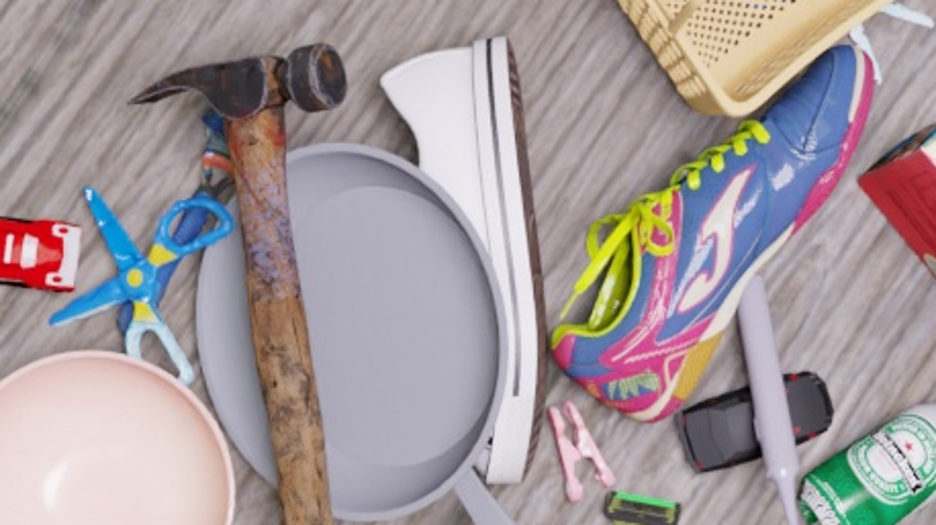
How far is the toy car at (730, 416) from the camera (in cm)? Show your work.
Opposite edges: (682, 445), (829, 394)
Physical size across the line of sight ≈ 9.0 cm
Size in the image = √((829 - 682)² + (445 - 394)²) = 156 px
Focal length ≈ 1880 px
Depth = focal length × physical size / size in the image = 1880 × 9.0 / 156 = 108.5 cm
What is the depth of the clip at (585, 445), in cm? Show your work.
Opposite edges: (549, 406), (581, 500)
Physical size across the line of sight ≈ 5.7 cm
Size in the image = √((581 - 549)² + (500 - 406)²) = 99 px
Depth = focal length × physical size / size in the image = 1880 × 5.7 / 99 = 108.2 cm
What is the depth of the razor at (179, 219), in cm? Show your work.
Opposite edges: (218, 114), (127, 331)
Physical size across the line of sight ≈ 13.1 cm
Size in the image = √((218 - 127)² + (331 - 114)²) = 235 px
Depth = focal length × physical size / size in the image = 1880 × 13.1 / 235 = 104.8 cm
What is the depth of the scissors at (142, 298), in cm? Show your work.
Opposite edges: (223, 203), (178, 378)
Physical size across the line of sight ≈ 9.9 cm
Size in the image = √((223 - 178)² + (378 - 203)²) = 181 px
Depth = focal length × physical size / size in the image = 1880 × 9.9 / 181 = 102.8 cm
